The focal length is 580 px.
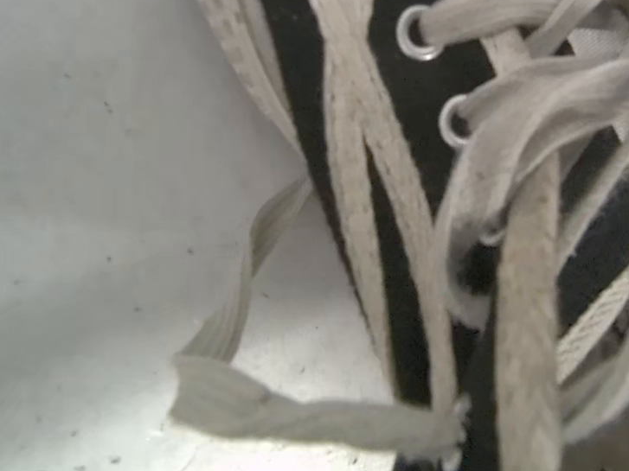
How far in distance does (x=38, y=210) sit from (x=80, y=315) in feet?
0.07

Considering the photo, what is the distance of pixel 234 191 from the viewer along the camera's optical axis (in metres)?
0.14

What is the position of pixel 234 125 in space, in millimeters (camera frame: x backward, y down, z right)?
(-133, -23, -17)

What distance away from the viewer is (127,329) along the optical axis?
0.13 metres

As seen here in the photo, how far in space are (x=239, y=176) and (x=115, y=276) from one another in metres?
0.03

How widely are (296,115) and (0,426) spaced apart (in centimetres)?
8.4

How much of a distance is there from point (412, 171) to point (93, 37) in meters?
0.07

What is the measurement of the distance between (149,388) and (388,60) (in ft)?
0.28

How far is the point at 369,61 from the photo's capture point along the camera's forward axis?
0.280 feet

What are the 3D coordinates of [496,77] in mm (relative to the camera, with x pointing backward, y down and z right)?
(-85, -23, 28)

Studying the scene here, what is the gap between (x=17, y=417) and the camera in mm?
131

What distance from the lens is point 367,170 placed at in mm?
86

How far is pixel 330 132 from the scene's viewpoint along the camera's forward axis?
8.7 cm

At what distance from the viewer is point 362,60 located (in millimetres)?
85

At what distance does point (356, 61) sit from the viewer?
0.279 feet

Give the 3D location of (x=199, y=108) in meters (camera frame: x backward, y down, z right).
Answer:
(-0.130, -0.026, -0.024)

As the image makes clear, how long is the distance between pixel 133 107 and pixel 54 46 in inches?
0.68

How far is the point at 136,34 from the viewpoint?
4.84 inches
